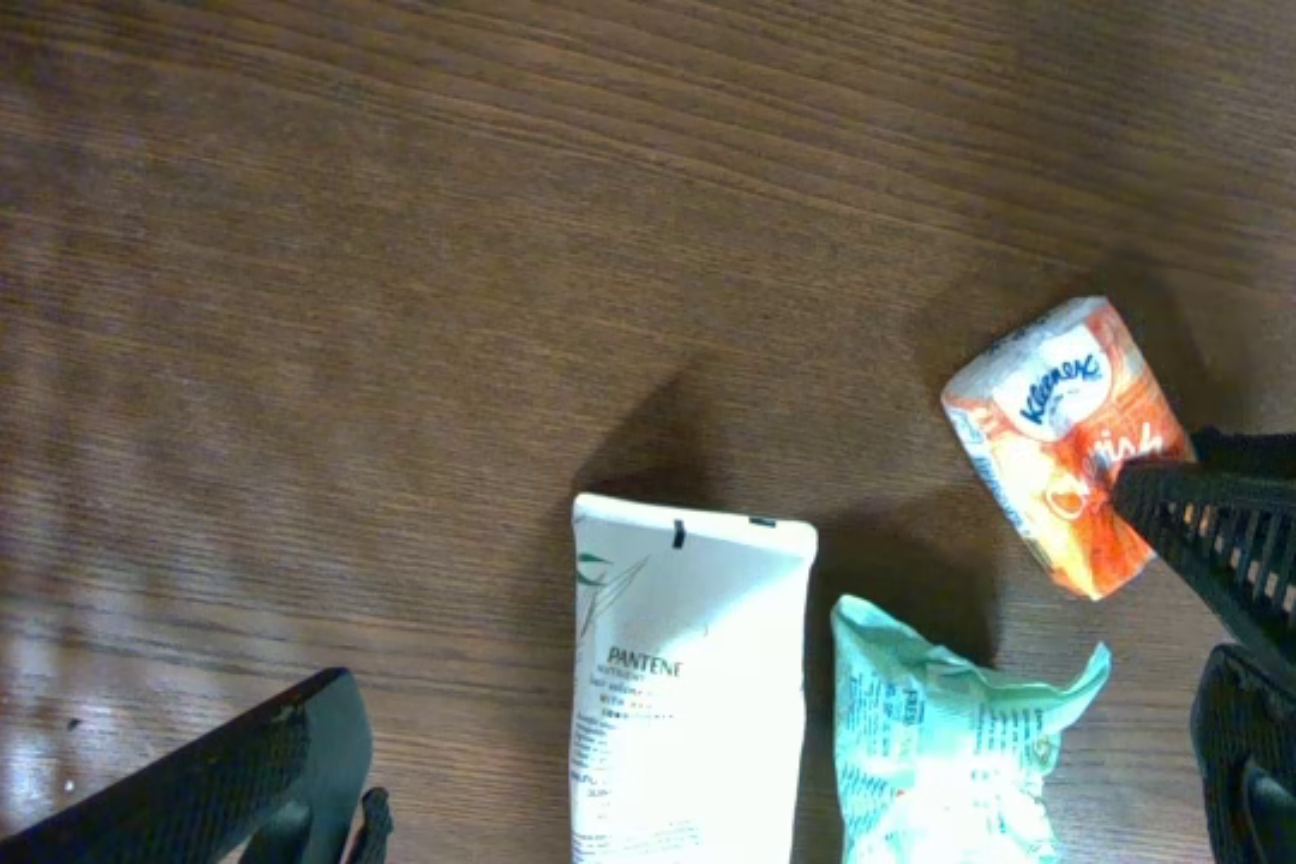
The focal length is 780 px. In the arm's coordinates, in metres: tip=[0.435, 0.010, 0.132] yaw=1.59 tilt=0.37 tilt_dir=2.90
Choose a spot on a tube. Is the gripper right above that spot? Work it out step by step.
Tube: at (690, 574)
Going straight down, the gripper lands at: (716, 521)
Offset right in the picture ~ -0.006 m
Offset up in the picture ~ -0.014 m
Picture right, in the arm's axes = (cos(yaw), sin(yaw)) = (cos(1.59), sin(1.59)) = (-0.019, 1.000)
Picture up, in the arm's axes = (-sin(yaw), cos(yaw)) = (-1.000, -0.019)
Move = offset right * picture right + offset up * picture up = -0.006 * (-0.019, 1.000) + (-0.014) * (-1.000, -0.019) = (0.014, -0.006) m
Goal = tip + move = (0.435, 0.010) + (0.014, -0.006) = (0.449, 0.004) m
Length of the move = sqrt(0.014**2 + (-0.006)**2) = 0.015 m
Lined up (within 0.02 m)? 0.015 < 0.02, so yes
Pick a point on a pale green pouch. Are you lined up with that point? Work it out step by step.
Pale green pouch: at (949, 728)
Going straight down, the gripper lands at: (716, 521)
Offset right in the picture ~ 0.061 m
Offset up in the picture ~ -0.053 m
Picture right, in the arm's axes = (cos(yaw), sin(yaw)) = (cos(1.59), sin(1.59)) = (-0.019, 1.000)
Picture up, in the arm's axes = (-sin(yaw), cos(yaw)) = (-1.000, -0.019)
Move = offset right * picture right + offset up * picture up = 0.061 * (-0.019, 1.000) + (-0.053) * (-1.000, -0.019) = (0.052, 0.062) m
Goal = tip + move = (0.435, 0.010) + (0.052, 0.062) = (0.487, 0.072) m
Length of the move = sqrt(0.052**2 + 0.062**2) = 0.081 m
Lined up (within 0.02 m)? 0.081 >= 0.02, so no
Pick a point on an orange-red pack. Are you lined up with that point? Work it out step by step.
Orange-red pack: at (1057, 409)
Going straight down, the gripper lands at: (716, 521)
Offset right in the picture ~ 0.095 m
Offset up in the picture ~ 0.029 m
Picture right, in the arm's axes = (cos(yaw), sin(yaw)) = (cos(1.59), sin(1.59)) = (-0.019, 1.000)
Picture up, in the arm's axes = (-sin(yaw), cos(yaw)) = (-1.000, -0.019)
Move = offset right * picture right + offset up * picture up = 0.095 * (-0.019, 1.000) + 0.029 * (-1.000, -0.019) = (-0.031, 0.094) m
Goal = tip + move = (0.435, 0.010) + (-0.031, 0.094) = (0.404, 0.104) m
Length of the move = sqrt((-0.031)**2 + 0.094**2) = 0.099 m
Lined up (within 0.02 m)? 0.099 >= 0.02, so no
